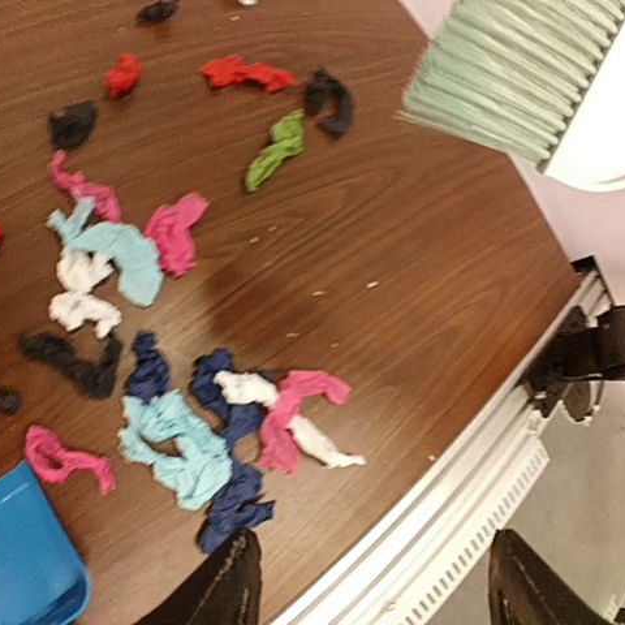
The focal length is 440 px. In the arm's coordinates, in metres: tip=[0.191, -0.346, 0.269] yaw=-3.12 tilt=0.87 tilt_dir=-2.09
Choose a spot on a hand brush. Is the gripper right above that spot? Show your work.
Hand brush: at (583, 87)
Where the gripper would land: (202, 477)
Offset right in the picture ≈ 0.070 m
Offset up in the picture ≈ 0.152 m
Picture right, in the arm's axes = (cos(yaw), sin(yaw)) = (cos(-3.12), sin(-3.12)) = (-1.000, -0.022)
Picture up, in the arm's axes = (-sin(yaw), cos(yaw)) = (0.022, -1.000)
Move = offset right × picture right + offset up × picture up = 0.070 × (-1.000, -0.022) + 0.152 × (0.022, -1.000) = (-0.067, -0.154) m
New position = tip + move = (0.191, -0.346) + (-0.067, -0.154) = (0.124, -0.500) m
Length of the move = √((-0.067)² + (-0.154)²) = 0.168 m
Lined up (within 0.02 m)? 0.168 ≥ 0.02, so no
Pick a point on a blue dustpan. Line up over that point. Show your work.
Blue dustpan: at (39, 573)
Where the gripper would land: (202, 477)
Offset right in the picture ≈ -0.127 m
Offset up in the picture ≈ -0.087 m
Picture right, in the arm's axes = (cos(yaw), sin(yaw)) = (cos(-3.12), sin(-3.12)) = (-1.000, -0.022)
Picture up, in the arm's axes = (-sin(yaw), cos(yaw)) = (0.022, -1.000)
Move = offset right × picture right + offset up × picture up = -0.127 × (-1.000, -0.022) + (-0.087) × (0.022, -1.000) = (0.125, 0.090) m
New position = tip + move = (0.191, -0.346) + (0.125, 0.090) = (0.316, -0.256) m
Length of the move = √(0.125² + 0.090²) = 0.154 m
Lined up before the move (within 0.02 m)? 0.154 ≥ 0.02, so no
